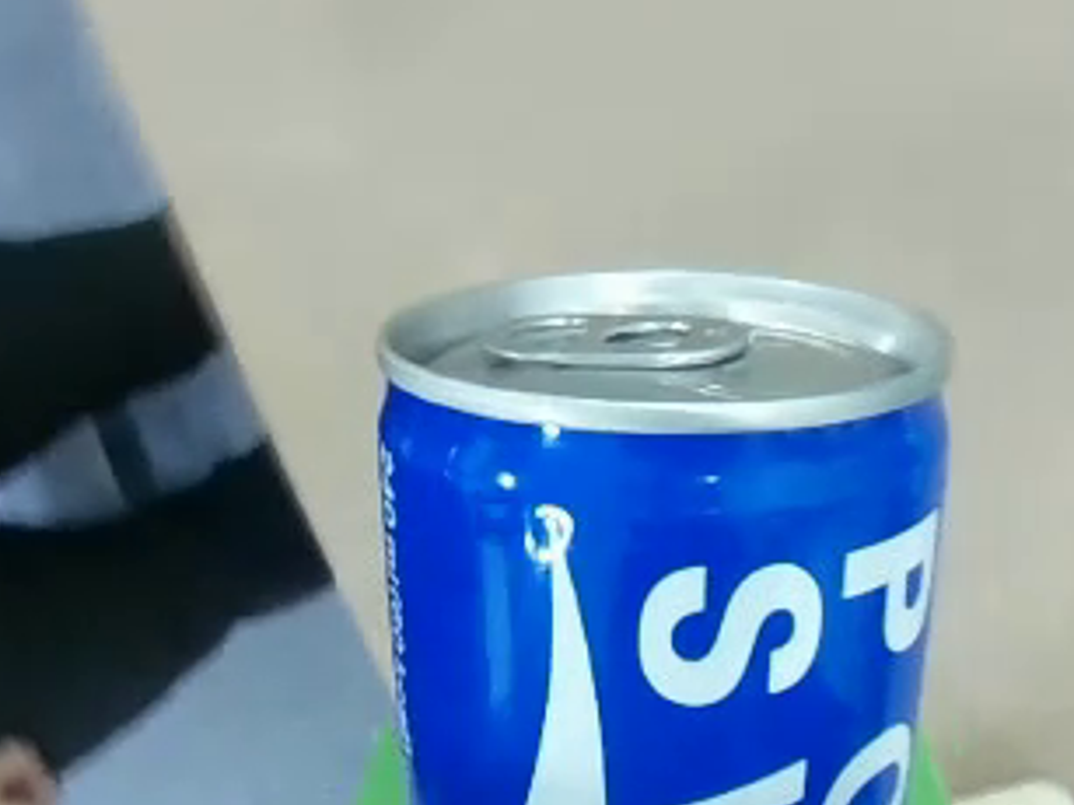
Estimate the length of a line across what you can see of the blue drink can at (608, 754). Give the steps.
True span ≈ 4.4 cm
Edge pixels: (408, 750), (908, 760)
Span in the image = √((908 − 408)² + (760 − 750)²) = 500 px
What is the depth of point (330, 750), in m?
1.55
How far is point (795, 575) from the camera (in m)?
0.09
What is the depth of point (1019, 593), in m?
0.42
